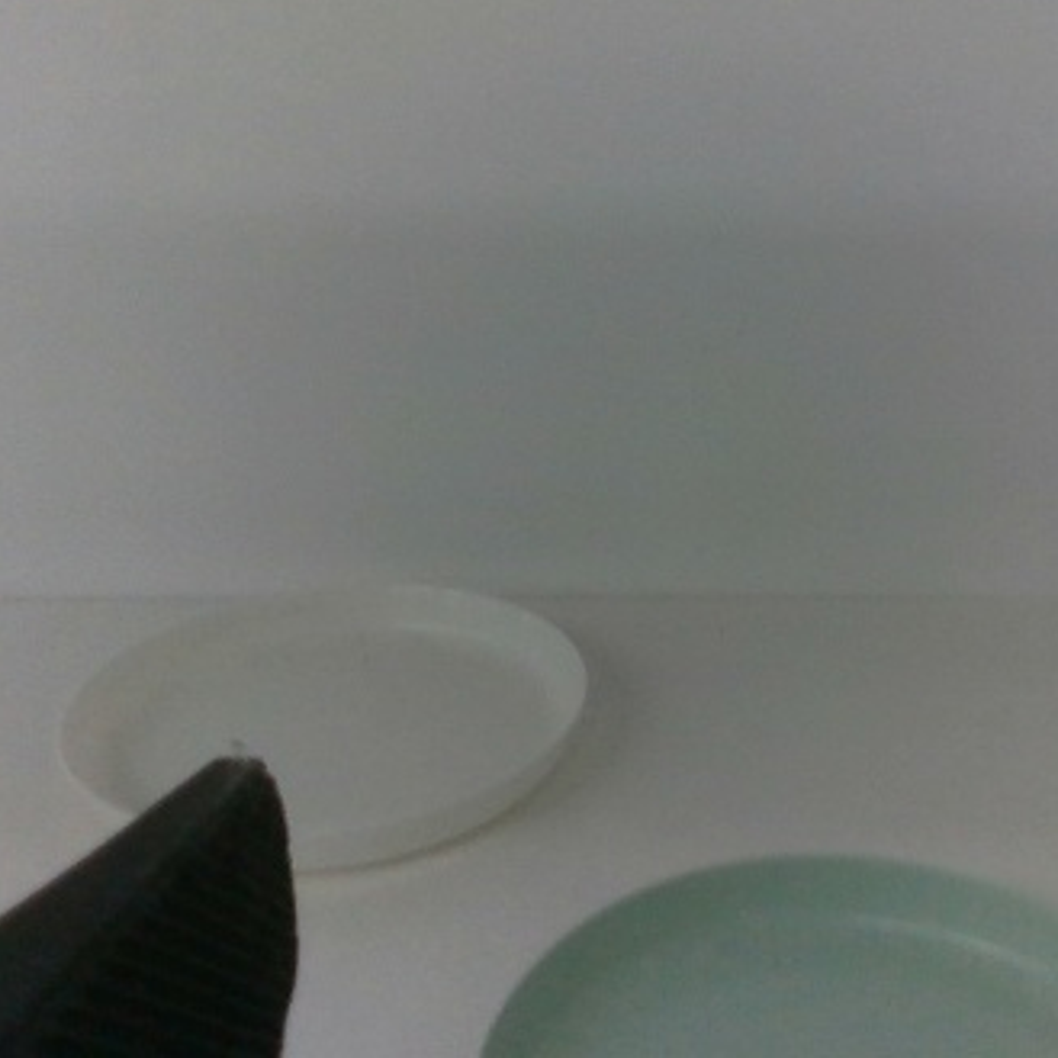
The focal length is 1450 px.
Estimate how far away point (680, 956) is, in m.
0.424
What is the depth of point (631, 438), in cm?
64.9
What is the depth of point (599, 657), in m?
0.601
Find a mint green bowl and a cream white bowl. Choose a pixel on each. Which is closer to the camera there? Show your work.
Mint green bowl: pixel (821, 963), depth ≈ 42.3 cm
Cream white bowl: pixel (319, 718), depth ≈ 54.1 cm
Compare the depths: 42.3 < 54.1
Answer: mint green bowl
